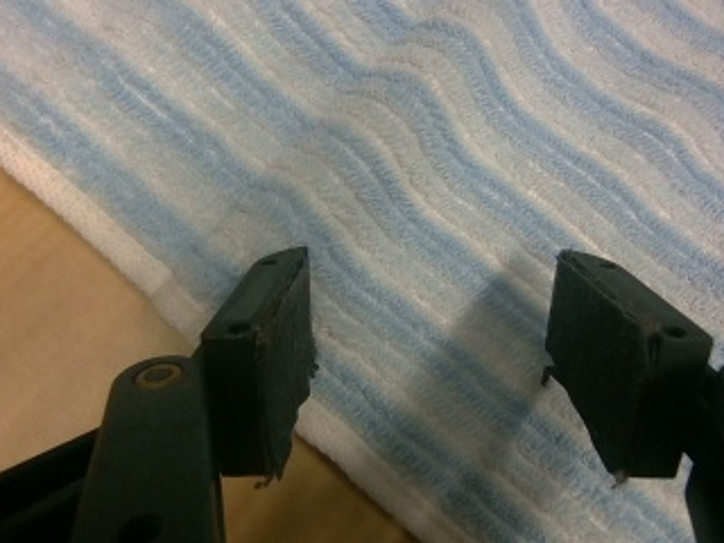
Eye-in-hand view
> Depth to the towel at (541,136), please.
5.3 in, roughly.
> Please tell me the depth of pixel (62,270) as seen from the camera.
About 4.9 in.
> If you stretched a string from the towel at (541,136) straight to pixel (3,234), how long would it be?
Approximately 5.6 in.
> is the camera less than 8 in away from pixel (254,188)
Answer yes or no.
Yes.
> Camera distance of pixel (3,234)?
Somewhere near 5.0 in.
